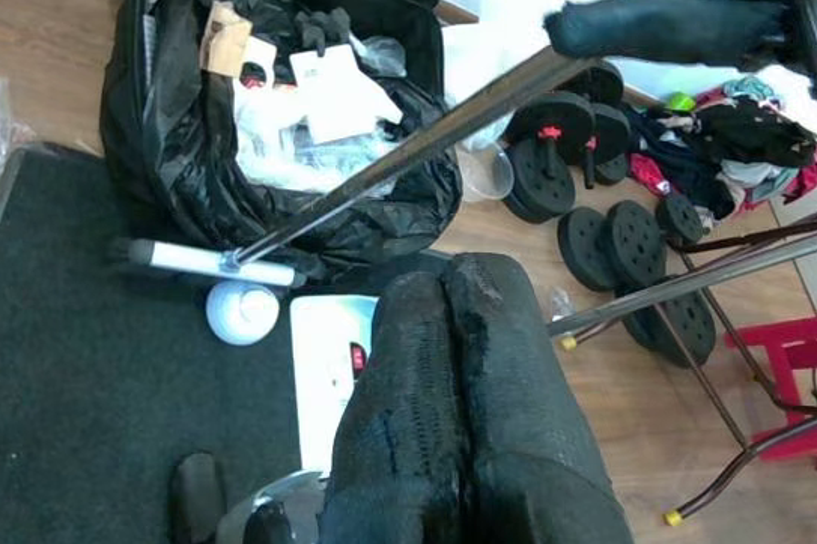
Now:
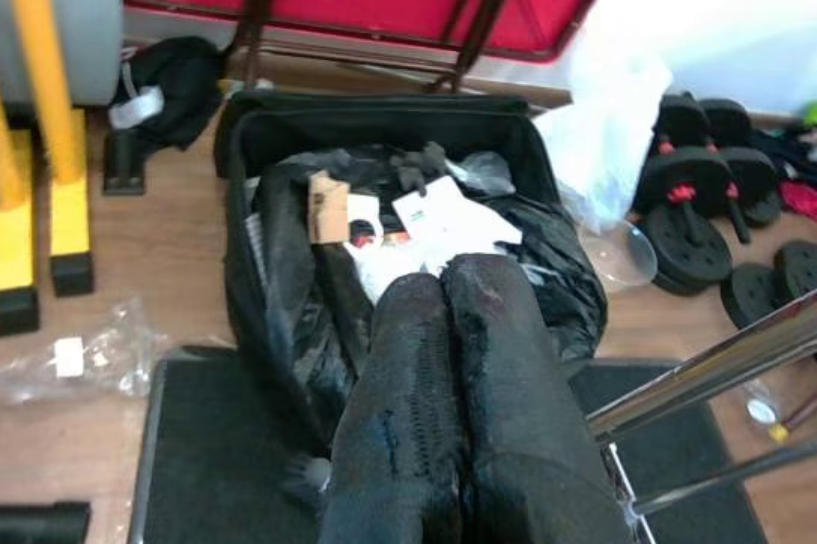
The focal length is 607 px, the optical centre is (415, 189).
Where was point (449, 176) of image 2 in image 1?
[349, 46]
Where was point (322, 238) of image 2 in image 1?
[213, 66]
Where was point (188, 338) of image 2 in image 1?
[52, 136]
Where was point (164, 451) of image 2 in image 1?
[7, 232]
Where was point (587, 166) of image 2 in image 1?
[475, 86]
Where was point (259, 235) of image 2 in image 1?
[152, 37]
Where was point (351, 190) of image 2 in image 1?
[252, 31]
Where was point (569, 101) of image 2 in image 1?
[475, 22]
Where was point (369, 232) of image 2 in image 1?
[260, 77]
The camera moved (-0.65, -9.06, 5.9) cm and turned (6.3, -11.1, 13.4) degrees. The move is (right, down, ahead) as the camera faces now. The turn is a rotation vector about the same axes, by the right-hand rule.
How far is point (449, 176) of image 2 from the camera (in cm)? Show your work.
In image 1: (349, 46)
Lens distortion: small
With the camera's turn undone = (349, 46) rotated by (-6.3, 11.1, -13.4) degrees = (443, 120)
Disparity in y = 120 − 176 = -56 px
Pixels from centre = 120 − 189 = -69 px
Depth = (focal length × move down − pixels from centre × move ahead) ÷ disparity = (607 × (-9.06) − (-69) × 5.9) ÷ (-56) = (-5499.42 − (-407.1)) ÷ (-56) = -5092.32 ÷ (-56) = 90.9 cm
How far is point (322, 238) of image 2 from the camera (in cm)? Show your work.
In image 1: (213, 66)
Lens distortion: small
With the camera's turn undone = (213, 66) rotated by (-6.3, 11.1, -13.4) degrees = (324, 172)
Disparity in y = 172 − 238 = -66 px
Pixels from centre = 172 − 189 = -17 px
Depth = (focal length × move down − pixels from centre × move ahead) ÷ disparity = (607 × (-9.06) − (-17) × 5.9) ÷ (-66) = (-5499.42 − (-100.3)) ÷ (-66) = -5399.12 ÷ (-66) = 81.8 cm
